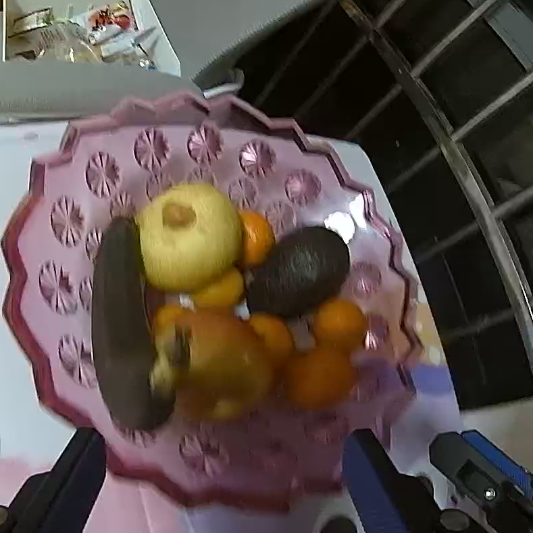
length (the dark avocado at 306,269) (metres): 0.08
